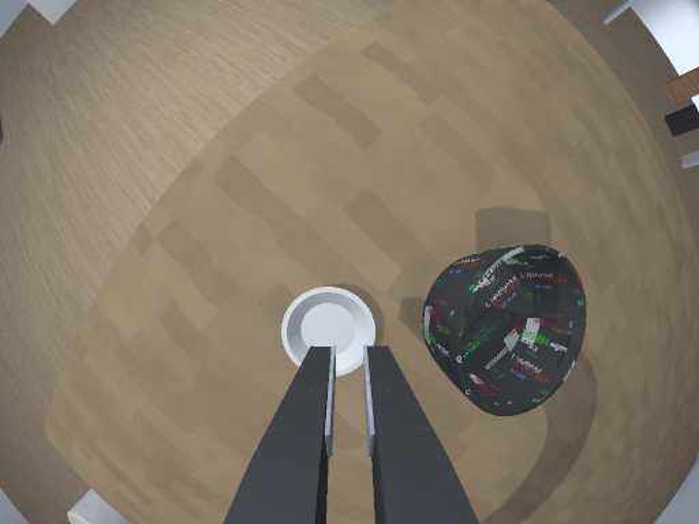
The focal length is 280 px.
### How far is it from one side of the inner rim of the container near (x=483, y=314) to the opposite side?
9 centimetres.

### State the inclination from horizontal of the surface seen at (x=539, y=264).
88 degrees.

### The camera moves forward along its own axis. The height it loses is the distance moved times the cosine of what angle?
4 degrees.

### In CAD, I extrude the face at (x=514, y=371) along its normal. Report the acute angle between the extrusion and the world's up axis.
86 degrees.

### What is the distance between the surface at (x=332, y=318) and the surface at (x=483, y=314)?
10 centimetres.

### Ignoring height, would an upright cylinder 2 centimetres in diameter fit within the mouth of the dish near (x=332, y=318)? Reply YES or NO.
YES.

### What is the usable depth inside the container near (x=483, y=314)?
6 centimetres.

